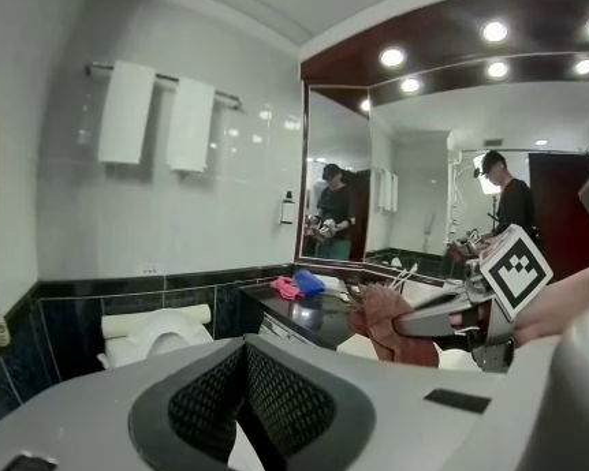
(1) hey which is further back, the cloth seen at (376, 335) or point (108, 108)
Solution: point (108, 108)
(2) hey which is further back, point (349, 198) or point (86, 287)
Solution: point (349, 198)
(3) hey which is further back, point (51, 212) or point (274, 311)
Solution: point (274, 311)
(4) hey which is further back, point (187, 376) or point (75, 250)
Solution: point (75, 250)
(5) What is the direct line distance between point (75, 250) and the cloth seen at (376, 335)? Report lengths in inches. Number only.
Solution: 32.5
